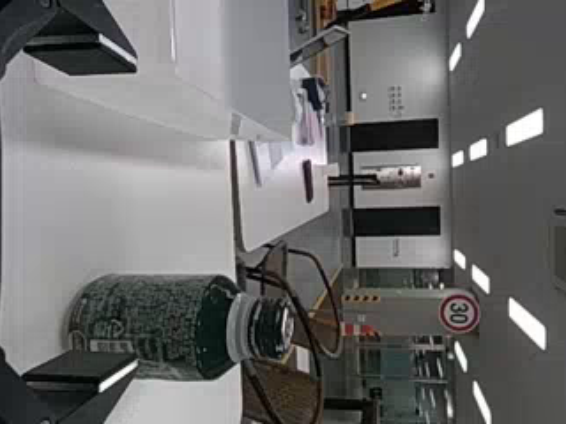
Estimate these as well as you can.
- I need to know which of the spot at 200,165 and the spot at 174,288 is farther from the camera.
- The spot at 200,165.
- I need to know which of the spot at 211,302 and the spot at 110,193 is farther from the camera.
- The spot at 110,193.
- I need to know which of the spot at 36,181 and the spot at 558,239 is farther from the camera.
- The spot at 558,239.
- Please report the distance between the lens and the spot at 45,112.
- Looks like 24.2 centimetres.
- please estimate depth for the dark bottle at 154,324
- It's about 23.4 centimetres away.
